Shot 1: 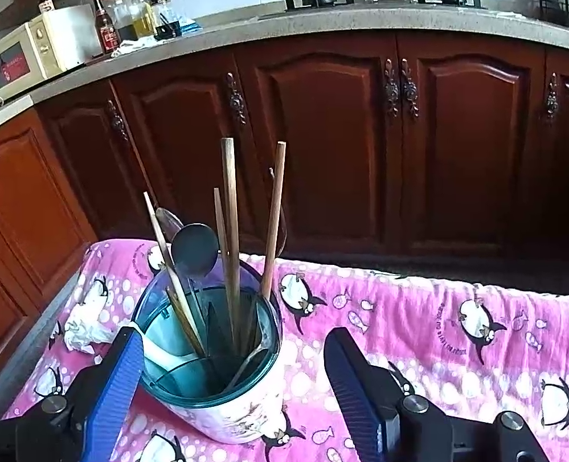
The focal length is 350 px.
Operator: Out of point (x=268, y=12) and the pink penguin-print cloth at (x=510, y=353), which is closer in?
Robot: The pink penguin-print cloth at (x=510, y=353), it seems.
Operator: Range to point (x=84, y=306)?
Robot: It's roughly 393 mm from the lens.
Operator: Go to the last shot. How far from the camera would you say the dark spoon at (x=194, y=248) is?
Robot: Maybe 268 mm.
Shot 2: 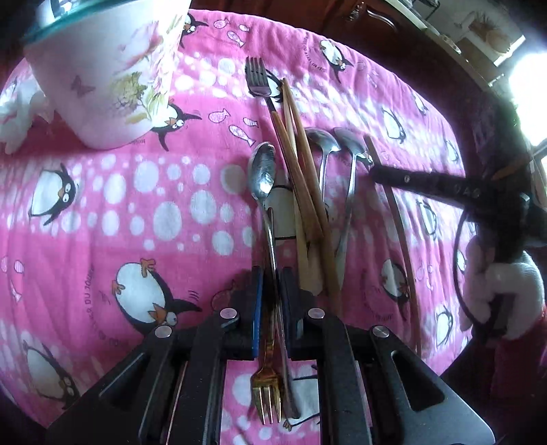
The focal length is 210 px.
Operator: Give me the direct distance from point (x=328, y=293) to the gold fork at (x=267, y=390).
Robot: About 77 mm, straight-line.
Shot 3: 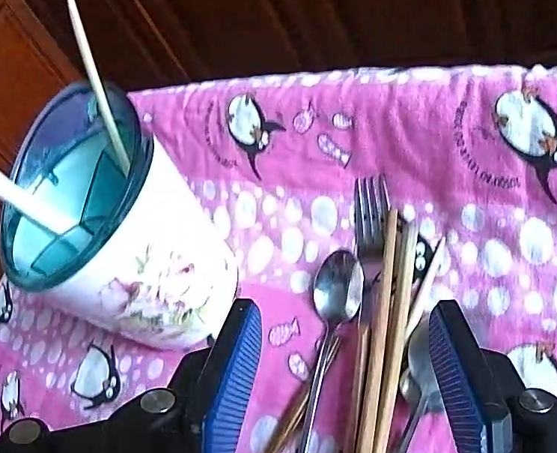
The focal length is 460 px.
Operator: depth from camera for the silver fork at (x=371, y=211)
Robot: Its depth is about 277 mm.
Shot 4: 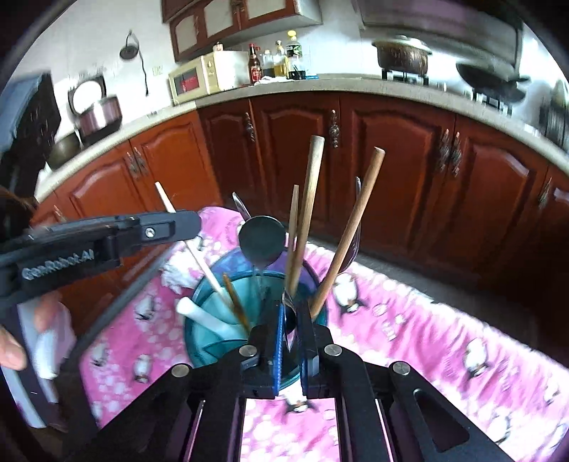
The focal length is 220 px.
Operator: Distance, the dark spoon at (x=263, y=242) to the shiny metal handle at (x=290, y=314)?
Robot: Just about 73 mm.
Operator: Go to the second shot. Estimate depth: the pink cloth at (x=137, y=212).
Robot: The pink cloth at (x=137, y=212) sits about 112 mm away.
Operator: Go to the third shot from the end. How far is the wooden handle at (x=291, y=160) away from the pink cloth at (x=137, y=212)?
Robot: ~117 mm
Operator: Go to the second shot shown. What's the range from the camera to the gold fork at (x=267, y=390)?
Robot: Roughly 97 mm.
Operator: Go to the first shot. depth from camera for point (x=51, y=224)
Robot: 1100 mm or so.
